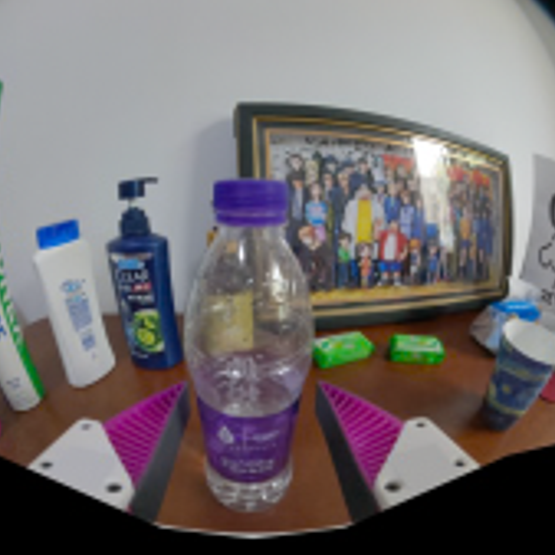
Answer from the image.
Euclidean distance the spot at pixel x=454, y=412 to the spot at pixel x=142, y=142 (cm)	58.4
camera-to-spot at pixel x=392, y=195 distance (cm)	43.0
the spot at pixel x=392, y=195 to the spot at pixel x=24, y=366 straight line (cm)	57.4
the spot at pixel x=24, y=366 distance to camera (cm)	21.8
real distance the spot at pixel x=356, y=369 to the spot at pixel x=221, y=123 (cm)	41.6
